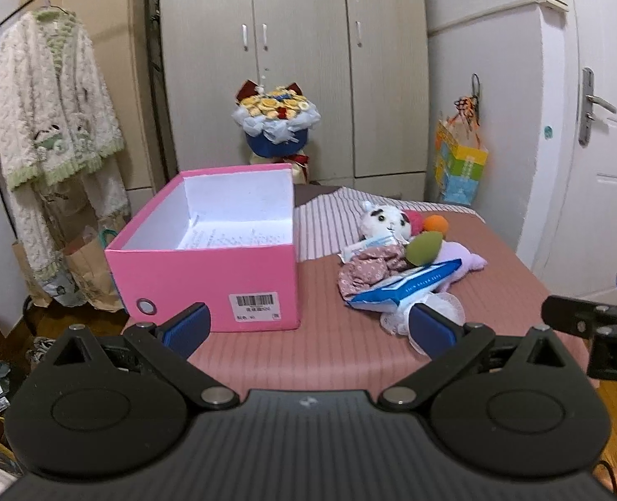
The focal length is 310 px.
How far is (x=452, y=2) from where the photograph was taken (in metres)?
0.772

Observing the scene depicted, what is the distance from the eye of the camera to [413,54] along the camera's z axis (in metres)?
1.014

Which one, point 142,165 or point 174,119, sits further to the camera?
point 142,165

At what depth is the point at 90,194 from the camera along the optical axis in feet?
3.457

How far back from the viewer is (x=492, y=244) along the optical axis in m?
0.476

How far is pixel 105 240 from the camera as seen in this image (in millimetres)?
1018

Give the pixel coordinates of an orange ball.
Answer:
(435, 224)

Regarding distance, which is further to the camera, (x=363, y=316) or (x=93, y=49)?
(x=93, y=49)

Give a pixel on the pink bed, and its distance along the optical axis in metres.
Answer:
(490,268), 0.414 metres

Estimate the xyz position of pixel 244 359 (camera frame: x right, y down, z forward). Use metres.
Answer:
(-0.065, 0.112, 0.298)

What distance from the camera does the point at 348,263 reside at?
0.380 metres

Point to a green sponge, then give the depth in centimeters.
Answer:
(424, 249), 37.9 centimeters

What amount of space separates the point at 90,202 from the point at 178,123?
1.969 ft

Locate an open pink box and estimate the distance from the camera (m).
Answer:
(203, 276), 0.291 m

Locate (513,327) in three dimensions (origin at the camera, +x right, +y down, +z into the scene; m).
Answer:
(0.245, 0.096, 0.305)

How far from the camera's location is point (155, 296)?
11.94 inches

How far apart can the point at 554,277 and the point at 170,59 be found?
154.4cm

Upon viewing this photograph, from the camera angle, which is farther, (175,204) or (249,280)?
(175,204)

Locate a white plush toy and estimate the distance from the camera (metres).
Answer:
[386, 222], 0.427 metres

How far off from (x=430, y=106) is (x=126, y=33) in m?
1.336

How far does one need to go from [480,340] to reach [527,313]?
338mm

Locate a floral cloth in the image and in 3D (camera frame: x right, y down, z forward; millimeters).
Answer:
[366,268], at (69, 21, 367)

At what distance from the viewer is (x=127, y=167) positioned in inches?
45.75
